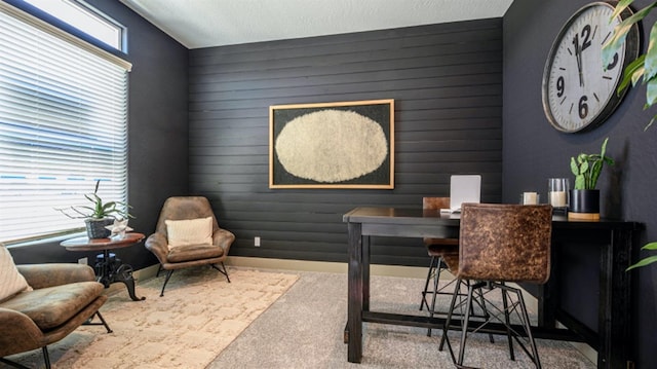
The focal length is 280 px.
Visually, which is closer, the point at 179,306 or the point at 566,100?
the point at 566,100

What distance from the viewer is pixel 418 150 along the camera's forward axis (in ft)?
11.3

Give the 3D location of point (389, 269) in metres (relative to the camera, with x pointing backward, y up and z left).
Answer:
(-3.49, -1.06, -0.76)

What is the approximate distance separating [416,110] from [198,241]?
120 inches

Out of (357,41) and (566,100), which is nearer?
(566,100)

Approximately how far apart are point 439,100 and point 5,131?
402 centimetres

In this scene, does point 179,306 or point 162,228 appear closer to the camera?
point 179,306

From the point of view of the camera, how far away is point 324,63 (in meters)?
3.65

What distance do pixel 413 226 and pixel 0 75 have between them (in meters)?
3.15

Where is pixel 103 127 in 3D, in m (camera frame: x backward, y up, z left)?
(-2.91, 0.58, 2.33)

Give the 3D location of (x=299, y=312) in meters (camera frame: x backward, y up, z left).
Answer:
(-2.50, -1.14, 0.26)

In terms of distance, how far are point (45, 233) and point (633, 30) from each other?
171 inches

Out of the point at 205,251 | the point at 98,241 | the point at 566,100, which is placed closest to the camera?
the point at 566,100

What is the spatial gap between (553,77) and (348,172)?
2.14 meters

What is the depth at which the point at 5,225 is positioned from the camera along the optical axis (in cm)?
213

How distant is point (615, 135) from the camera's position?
5.42ft

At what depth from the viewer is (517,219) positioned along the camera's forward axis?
153cm

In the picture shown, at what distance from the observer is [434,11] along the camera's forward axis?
311 centimetres

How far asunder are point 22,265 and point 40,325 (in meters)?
0.80

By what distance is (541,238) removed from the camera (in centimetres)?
153

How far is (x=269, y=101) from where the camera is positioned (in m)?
3.81

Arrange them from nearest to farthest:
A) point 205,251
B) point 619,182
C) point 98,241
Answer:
point 619,182
point 98,241
point 205,251

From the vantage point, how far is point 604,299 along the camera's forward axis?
1.58 metres
